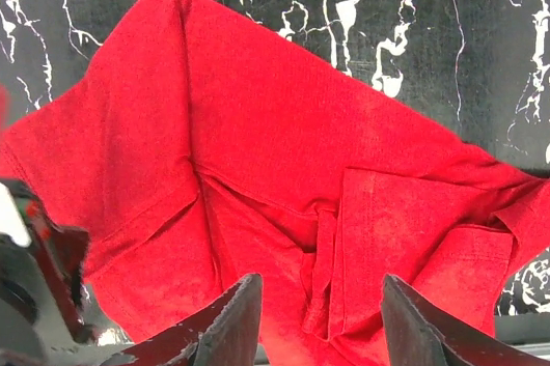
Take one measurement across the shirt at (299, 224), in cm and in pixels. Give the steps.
Actual size ~ 38.4 cm
Endpoints: (34, 112), (494, 306)
Apparent size = sqrt((494 - 34)**2 + (306 - 112)**2) = 499 px
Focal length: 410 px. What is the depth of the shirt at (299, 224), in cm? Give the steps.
Depth = focal length * actual size / apparent size = 410 * 38.4 / 499 = 31.6 cm
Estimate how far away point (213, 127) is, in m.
0.304
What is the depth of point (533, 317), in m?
0.361
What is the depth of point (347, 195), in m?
0.315
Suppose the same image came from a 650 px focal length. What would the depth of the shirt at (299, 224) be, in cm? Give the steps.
Depth = focal length * actual size / apparent size = 650 * 38.4 / 499 = 50.0 cm
